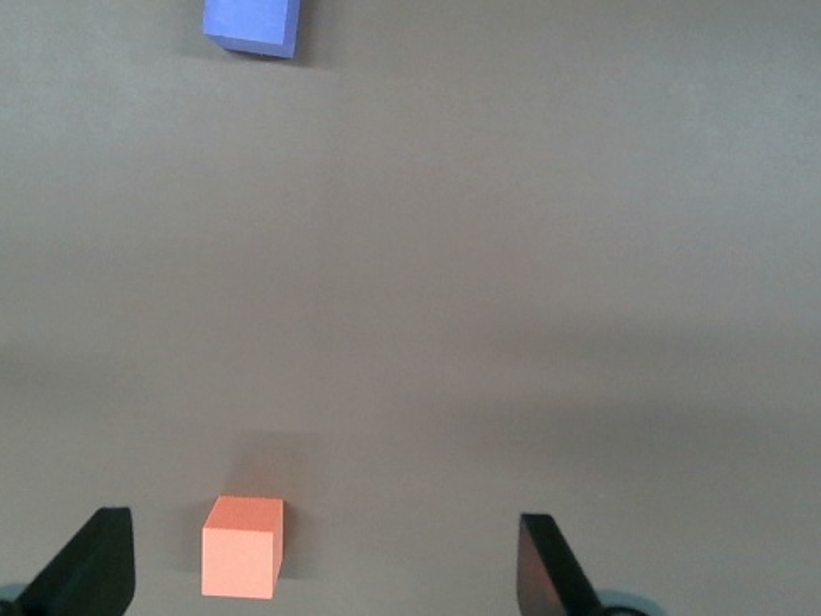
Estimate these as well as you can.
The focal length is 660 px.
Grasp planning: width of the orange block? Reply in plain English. Roughly 3 in.
